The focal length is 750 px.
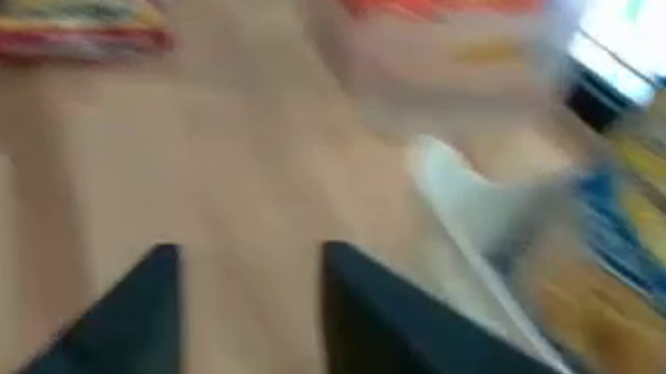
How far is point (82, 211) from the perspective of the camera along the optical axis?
0.387 meters

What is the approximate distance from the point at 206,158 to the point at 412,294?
14.10 inches

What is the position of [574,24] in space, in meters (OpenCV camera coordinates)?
(0.136, -0.095, 0.463)

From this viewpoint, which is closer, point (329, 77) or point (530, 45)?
point (530, 45)

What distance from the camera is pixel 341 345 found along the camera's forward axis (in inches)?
3.75

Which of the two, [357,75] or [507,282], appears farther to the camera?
[357,75]

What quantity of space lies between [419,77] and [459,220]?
13.1 centimetres

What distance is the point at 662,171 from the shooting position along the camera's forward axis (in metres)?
0.315

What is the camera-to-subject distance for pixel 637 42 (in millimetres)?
2615

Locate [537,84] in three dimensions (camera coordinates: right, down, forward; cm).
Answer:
(12.0, -6.3, 48.2)

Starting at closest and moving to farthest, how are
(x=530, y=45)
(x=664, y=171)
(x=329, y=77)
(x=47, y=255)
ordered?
1. (x=664, y=171)
2. (x=47, y=255)
3. (x=530, y=45)
4. (x=329, y=77)

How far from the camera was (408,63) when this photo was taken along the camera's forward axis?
449mm

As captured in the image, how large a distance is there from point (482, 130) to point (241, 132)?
0.490 feet

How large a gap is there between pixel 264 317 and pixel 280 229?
0.203ft

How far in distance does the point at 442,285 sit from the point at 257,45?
0.300 m

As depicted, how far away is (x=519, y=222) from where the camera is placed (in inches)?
14.52

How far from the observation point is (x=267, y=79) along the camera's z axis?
51.7 cm

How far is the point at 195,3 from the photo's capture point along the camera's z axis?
0.606 meters

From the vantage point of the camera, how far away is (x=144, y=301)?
0.269ft

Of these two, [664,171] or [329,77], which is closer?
[664,171]

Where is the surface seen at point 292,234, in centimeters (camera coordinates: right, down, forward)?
(-2.3, 2.4, 39.6)

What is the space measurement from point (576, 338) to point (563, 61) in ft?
0.685

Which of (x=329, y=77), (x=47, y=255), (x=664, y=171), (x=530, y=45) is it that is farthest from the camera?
(x=329, y=77)
